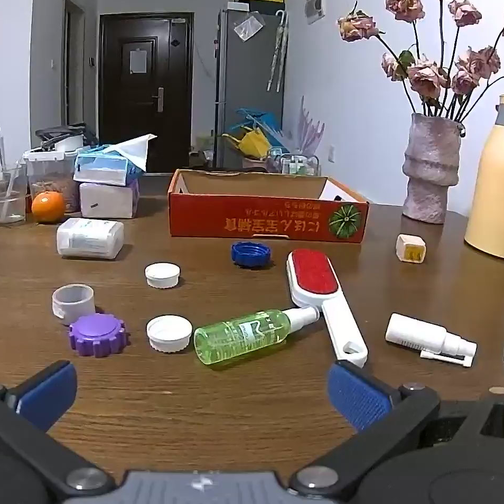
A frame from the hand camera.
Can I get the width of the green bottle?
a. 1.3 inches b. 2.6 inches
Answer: a. 1.3 inches
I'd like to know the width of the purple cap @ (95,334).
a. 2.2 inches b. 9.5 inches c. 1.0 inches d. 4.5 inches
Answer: a. 2.2 inches
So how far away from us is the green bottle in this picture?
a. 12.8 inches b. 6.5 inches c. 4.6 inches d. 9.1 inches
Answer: a. 12.8 inches
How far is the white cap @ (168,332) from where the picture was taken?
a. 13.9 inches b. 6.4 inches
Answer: a. 13.9 inches
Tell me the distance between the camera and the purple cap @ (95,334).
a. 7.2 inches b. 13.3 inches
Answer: b. 13.3 inches
